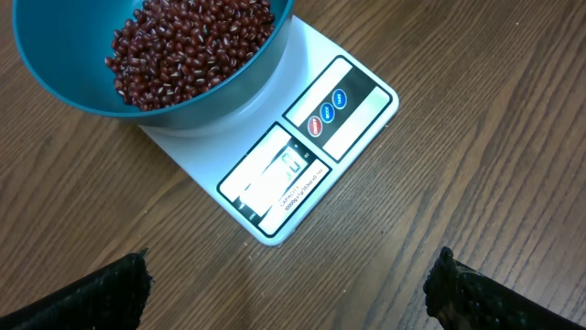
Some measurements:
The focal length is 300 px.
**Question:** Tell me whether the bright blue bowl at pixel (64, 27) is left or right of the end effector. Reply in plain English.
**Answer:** Measured against the claw, the bright blue bowl at pixel (64, 27) lies left.

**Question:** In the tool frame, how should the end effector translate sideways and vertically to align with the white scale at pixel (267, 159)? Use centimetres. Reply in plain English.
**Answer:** To line the gripper up with the white scale at pixel (267, 159) in its own frame, it should move 2cm left and 2cm down.

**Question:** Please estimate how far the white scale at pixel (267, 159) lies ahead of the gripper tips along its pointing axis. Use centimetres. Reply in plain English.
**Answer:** In the pointing direction, the distance still to close between the jaws and the white scale at pixel (267, 159) is 13cm.

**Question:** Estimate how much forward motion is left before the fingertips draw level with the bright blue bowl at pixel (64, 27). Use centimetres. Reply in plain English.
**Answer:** Projected onto the approach axis, the distance from the fingertips to the bright blue bowl at pixel (64, 27) comes to 14cm.

